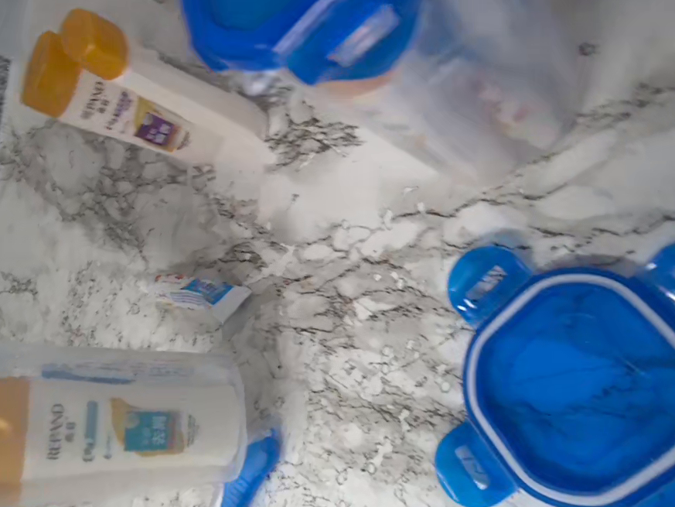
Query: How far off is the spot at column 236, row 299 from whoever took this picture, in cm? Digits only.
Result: 32.7
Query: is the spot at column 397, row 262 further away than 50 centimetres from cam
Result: Nope
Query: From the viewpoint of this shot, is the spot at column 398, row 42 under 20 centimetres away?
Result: Yep
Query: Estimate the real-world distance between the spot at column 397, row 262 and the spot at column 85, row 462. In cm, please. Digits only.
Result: 17.0
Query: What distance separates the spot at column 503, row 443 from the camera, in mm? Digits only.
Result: 214
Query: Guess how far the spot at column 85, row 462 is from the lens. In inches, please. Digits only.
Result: 8.1
